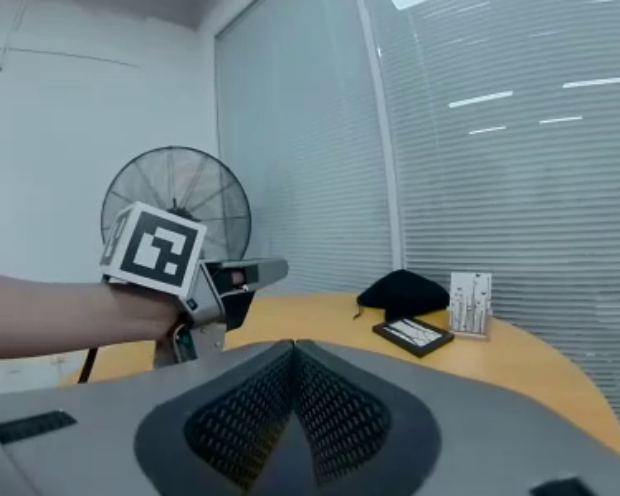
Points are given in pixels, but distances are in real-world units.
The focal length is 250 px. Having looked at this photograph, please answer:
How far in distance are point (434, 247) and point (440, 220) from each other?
8.3cm

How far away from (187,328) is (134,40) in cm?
172.4

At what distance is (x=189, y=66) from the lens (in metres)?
1.242

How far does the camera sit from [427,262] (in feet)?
2.432

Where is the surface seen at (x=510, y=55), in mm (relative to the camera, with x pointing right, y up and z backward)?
(551, 502, -455)

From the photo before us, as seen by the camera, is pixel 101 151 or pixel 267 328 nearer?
pixel 267 328

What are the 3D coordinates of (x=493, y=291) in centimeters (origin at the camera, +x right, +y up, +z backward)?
(52.0, -13.5, -62.7)

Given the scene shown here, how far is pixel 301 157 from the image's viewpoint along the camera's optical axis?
972 millimetres

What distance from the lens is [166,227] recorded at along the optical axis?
19.1 cm

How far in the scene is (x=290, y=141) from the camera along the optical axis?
99.2cm

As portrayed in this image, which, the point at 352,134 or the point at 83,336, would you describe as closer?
the point at 83,336

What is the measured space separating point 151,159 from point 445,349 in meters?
1.234

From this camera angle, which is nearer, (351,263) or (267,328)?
(267,328)

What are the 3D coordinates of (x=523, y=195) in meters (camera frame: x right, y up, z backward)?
(0.561, 0.123, -0.535)

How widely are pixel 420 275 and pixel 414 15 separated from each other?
33.19 inches

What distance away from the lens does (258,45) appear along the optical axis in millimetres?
994

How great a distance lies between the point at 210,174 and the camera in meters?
1.062

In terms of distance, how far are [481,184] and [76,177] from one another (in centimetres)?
162.9

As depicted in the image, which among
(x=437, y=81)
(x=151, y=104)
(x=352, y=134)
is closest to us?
(x=437, y=81)

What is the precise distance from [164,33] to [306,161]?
1.324 metres

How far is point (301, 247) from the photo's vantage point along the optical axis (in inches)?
41.57

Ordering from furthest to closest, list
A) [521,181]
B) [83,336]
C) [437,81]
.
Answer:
[437,81] > [521,181] > [83,336]

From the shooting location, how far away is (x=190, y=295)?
0.199m
